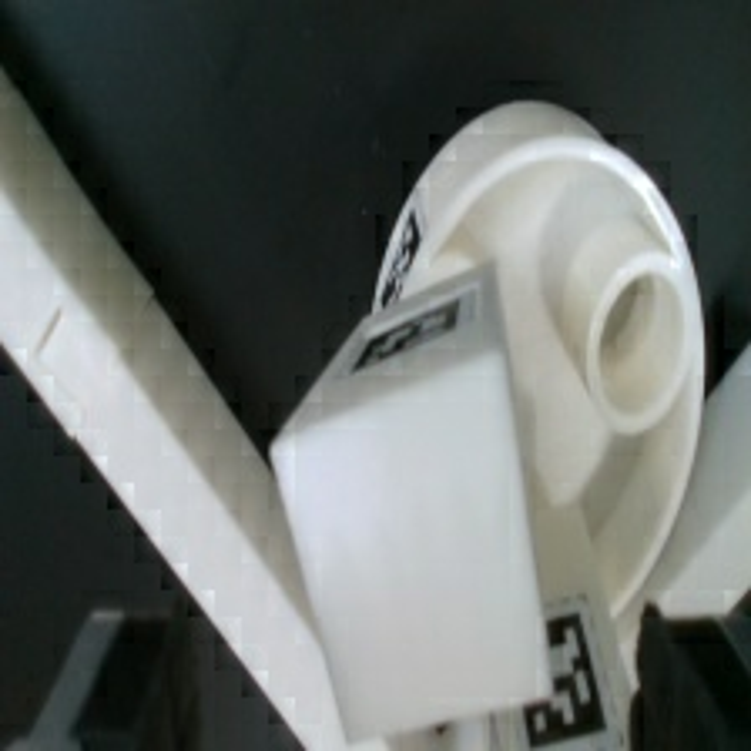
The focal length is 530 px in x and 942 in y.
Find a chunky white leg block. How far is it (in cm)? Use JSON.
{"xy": [400, 474], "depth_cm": 7.8}
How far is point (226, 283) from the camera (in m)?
0.177
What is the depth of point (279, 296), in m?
0.179
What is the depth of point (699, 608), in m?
0.182
